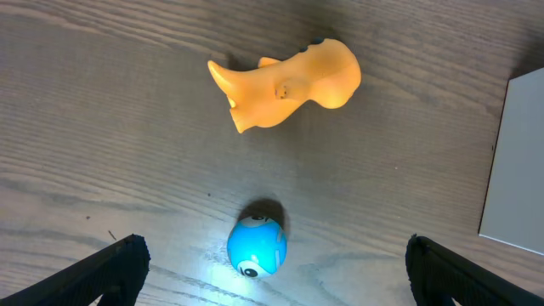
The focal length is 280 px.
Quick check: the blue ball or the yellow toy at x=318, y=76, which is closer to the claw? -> The blue ball
